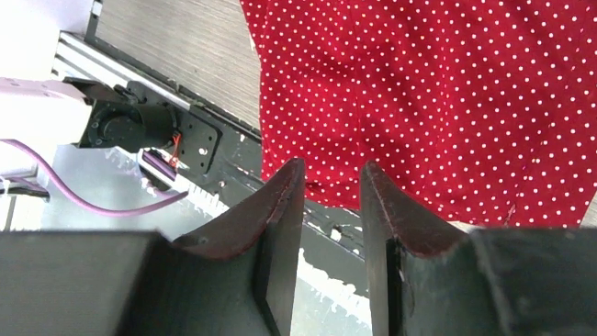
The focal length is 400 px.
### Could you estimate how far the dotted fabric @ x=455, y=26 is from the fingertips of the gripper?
Roughly 288 mm

